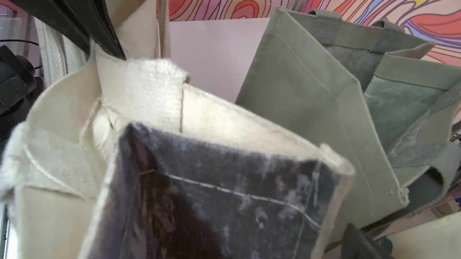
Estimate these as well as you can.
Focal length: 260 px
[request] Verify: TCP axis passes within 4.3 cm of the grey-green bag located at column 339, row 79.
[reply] No
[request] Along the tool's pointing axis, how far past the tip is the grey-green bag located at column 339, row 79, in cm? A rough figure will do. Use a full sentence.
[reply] The approach-axis offset between the TCP and the grey-green bag located at column 339, row 79 is 16 cm.
